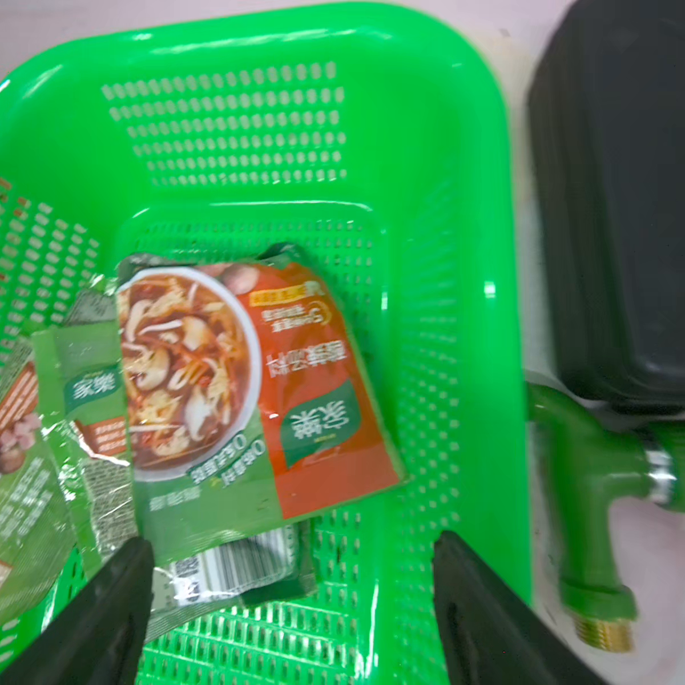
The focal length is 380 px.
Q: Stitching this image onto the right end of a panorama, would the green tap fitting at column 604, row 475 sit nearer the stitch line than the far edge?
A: no
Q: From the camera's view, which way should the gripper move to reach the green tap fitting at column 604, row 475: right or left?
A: right
